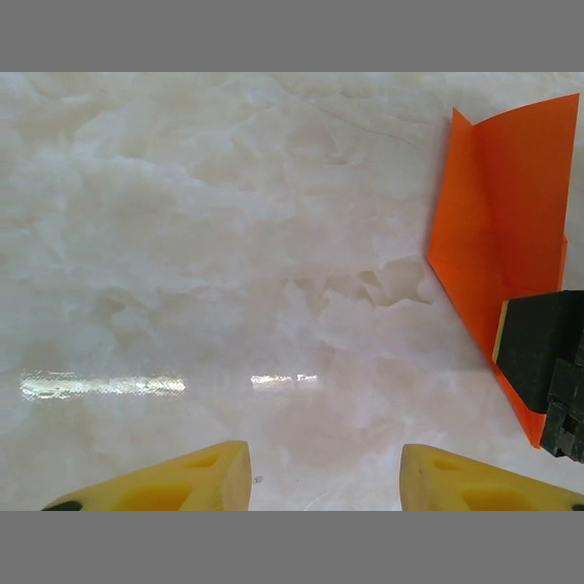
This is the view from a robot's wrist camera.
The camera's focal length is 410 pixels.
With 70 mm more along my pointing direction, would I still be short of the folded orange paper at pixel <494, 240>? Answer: Yes
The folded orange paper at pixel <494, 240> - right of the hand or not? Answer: Yes
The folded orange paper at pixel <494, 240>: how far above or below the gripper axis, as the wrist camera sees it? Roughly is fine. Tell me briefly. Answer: Just 3 mm up.
